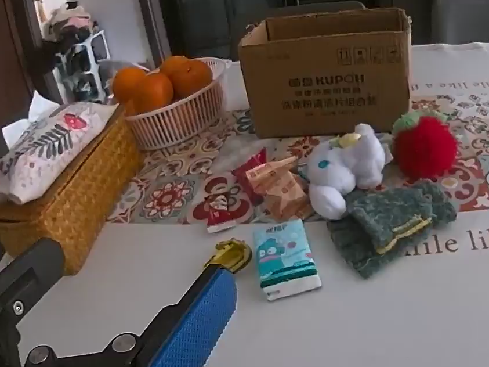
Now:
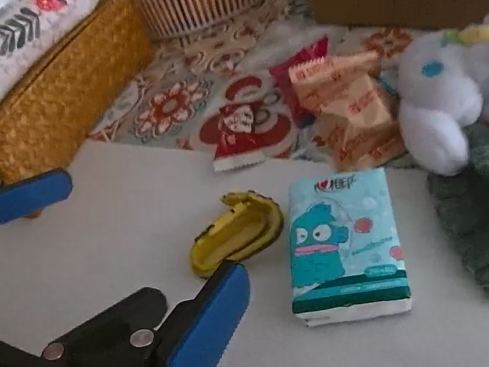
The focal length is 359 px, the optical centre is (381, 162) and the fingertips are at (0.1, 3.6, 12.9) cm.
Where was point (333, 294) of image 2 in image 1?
[279, 275]
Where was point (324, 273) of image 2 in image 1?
[274, 267]
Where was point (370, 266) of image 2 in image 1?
[296, 261]
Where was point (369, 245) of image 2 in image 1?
[295, 253]
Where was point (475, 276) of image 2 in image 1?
[353, 266]
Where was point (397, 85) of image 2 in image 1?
[307, 174]
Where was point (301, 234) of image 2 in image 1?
[261, 253]
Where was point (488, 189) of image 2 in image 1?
[356, 222]
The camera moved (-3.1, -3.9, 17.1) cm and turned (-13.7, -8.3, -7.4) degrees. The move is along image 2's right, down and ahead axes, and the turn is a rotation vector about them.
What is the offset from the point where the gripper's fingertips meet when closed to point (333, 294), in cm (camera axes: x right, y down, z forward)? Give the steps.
In image 1: (279, 275)
Lens distortion: large, but it has little effect on this depth
Without the rotation = (279, 275) rotated by (13.7, 8.3, 7.4) degrees = (329, 174)
Disparity in y = 174 - 294 = -120 px
Pixels from centre = 174 - 162 = 12 px
Depth = (focal length * move down - pixels from centre * move ahead) / disparity = (359 * (-3.9) - 12 * 17.1) / (-120) = (-1400.1 - 205.2) / (-120) = -1605.3 / (-120) = 13.4 cm
Right of the camera ~ -1.9 cm
Down from the camera ~ 5.2 cm
From the fingertips = (right, down, depth) - fingertips = (-1.9, 5.2, 13.4) - (0.1, 3.6, 12.9) = (-2.0, 1.6, 0.5) cm
Between the fingers? maybe
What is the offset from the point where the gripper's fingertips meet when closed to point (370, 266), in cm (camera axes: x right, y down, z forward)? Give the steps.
In image 1: (296, 261)
Lens distortion: small
Without the rotation = (296, 261) rotated by (13.7, 8.3, 7.4) degrees = (345, 164)
Disparity in y = 164 - 266 = -102 px
Pixels from centre = 164 - 162 = 2 px
Depth = (focal length * move down - pixels from centre * move ahead) / disparity = (359 * (-3.9) - 2 * 17.1) / (-102) = (-1400.1 - 34.2) / (-102) = -1434.3 / (-102) = 14.1 cm
Right of the camera = (x - centre x) * depth / focal length = (370 - 381) * 14.1 / 359 = -0.4 cm
Down from the camera = (y - centre y) * depth / focal length = (266 - 162) * 14.1 / 359 = 4.1 cm
From the fingertips = (right, down, depth) - fingertips = (-0.4, 4.1, 14.1) - (0.1, 3.6, 12.9) = (-0.5, 0.5, 1.2) cm
Between the fingers? maybe
